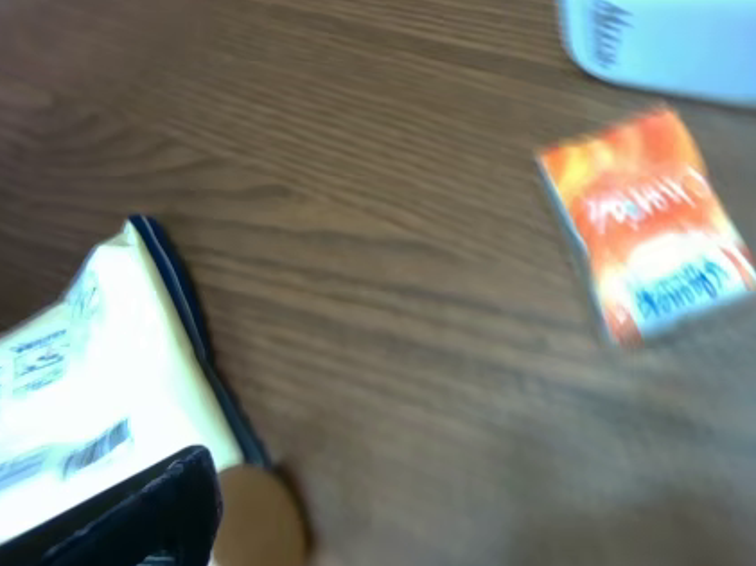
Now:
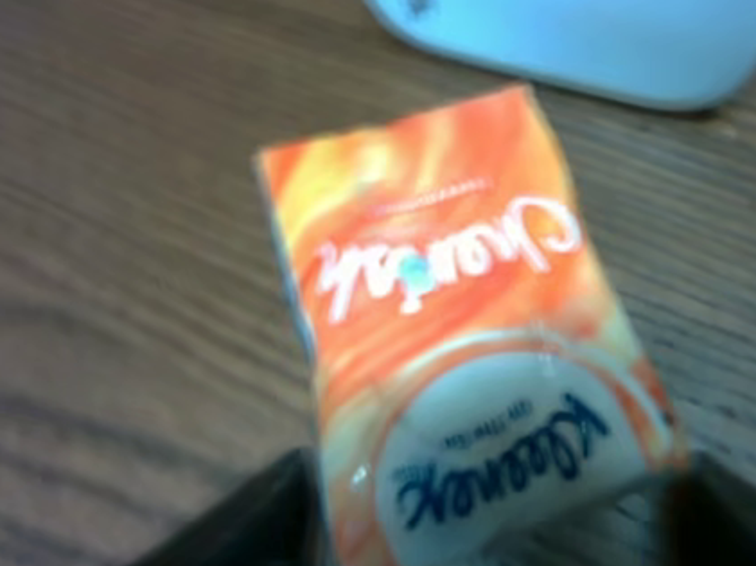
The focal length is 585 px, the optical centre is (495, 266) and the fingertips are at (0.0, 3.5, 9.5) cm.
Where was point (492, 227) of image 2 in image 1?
[668, 188]
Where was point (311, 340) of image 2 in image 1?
[583, 246]
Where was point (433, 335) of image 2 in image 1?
[646, 238]
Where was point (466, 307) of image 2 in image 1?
[660, 225]
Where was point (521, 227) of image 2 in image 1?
[681, 187]
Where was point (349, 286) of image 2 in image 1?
[604, 219]
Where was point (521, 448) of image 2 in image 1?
[691, 284]
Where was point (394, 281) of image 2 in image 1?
[625, 215]
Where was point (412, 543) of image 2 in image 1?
[645, 324]
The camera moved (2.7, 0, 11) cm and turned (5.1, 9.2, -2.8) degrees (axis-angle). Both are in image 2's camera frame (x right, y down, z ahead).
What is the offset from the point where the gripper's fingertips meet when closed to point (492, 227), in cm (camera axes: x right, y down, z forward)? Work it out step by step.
Same point in image 1: (668, 188)
Lens distortion: small
With the camera's turn undone = (668, 188) rotated by (-5.1, -9.2, 2.8) degrees = (571, 248)
Shift in x = 571 - 492 = 79 px
Pixels from centre = 571 - 495 = 76 px
Depth = (focal length · move right - pixels from centre · move ahead) / shift = (585 · 2.7 - 76 · 11) / 79 = (1579.5 - 836) / 79 = 743.5 / 79 = 9.4 cm
Right of the camera = (x - centre x) · depth / focal length = (492 - 495) · 9.4 / 585 = 0.0 cm
Down from the camera = (y - centre y) · depth / focal length = (227 - 266) · 9.4 / 585 = -0.6 cm
Offset = (right, down, depth) - fingertips = (0.0, -0.6, 9.4) - (0.0, 3.5, 9.5) = (0.0, -4.1, -0.1) cm
Is that point where the fingertips would close? no
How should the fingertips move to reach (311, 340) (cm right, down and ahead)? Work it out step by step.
Same point in image 1: (583, 246)
Lens distortion: small
With the camera's turn undone = (583, 246) rotated by (-5.1, -9.2, 2.8) degrees = (488, 300)
Shift in x = 488 - 311 = 177 px
Pixels from centre = 488 - 495 = -7 px
Depth = (focal length · move right - pixels from centre · move ahead) / shift = (585 · 2.7 - (-7) · 11) / 177 = (1579.5 - (-77)) / 177 = 1656.5 / 177 = 9.4 cm
Right of the camera = (x - centre x) · depth / focal length = (311 - 495) · 9.4 / 585 = -3.0 cm
Down from the camera = (y - centre y) · depth / focal length = (340 - 266) · 9.4 / 585 = 1.2 cm
Offset = (right, down, depth) - fingertips = (-3.0, 1.2, 9.4) - (0.0, 3.5, 9.5) = (-3.0, -2.3, -0.1) cm
Is that point where the fingertips would close? no
